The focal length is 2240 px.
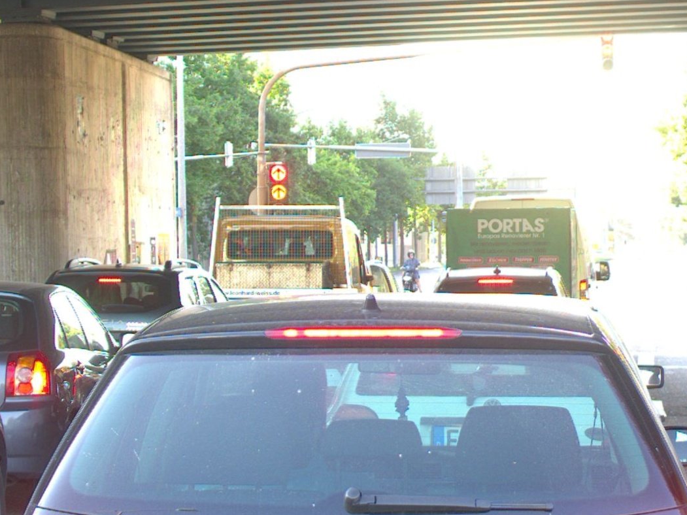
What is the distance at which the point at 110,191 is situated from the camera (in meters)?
32.3

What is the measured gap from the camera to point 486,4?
31.5 m

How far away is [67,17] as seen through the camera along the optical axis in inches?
1230

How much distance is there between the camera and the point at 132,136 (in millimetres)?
33786

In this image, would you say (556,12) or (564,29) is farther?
(564,29)

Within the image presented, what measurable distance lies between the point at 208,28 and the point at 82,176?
4.73 metres

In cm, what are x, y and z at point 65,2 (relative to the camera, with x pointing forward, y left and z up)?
(3126, 385, 351)

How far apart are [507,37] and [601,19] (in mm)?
2734

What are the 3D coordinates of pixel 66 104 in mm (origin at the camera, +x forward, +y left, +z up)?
(30490, 3741, 2061)

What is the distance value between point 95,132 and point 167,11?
6.49ft

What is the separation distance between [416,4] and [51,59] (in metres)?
5.25

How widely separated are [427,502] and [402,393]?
341 mm

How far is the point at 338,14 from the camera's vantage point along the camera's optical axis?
33031 millimetres

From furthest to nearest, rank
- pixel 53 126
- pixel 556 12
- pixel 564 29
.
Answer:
pixel 564 29
pixel 556 12
pixel 53 126

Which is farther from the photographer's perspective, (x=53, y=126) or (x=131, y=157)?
(x=131, y=157)

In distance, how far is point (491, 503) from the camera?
447 cm

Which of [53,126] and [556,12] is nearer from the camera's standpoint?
[53,126]

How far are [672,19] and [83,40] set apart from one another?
895 centimetres

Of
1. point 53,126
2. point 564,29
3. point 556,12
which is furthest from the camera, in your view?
point 564,29

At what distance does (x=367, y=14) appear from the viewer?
108ft

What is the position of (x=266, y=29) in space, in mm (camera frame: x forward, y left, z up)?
(34435, 1182, 3475)

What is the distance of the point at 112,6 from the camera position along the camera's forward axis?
30931mm

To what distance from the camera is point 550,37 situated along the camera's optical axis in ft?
119
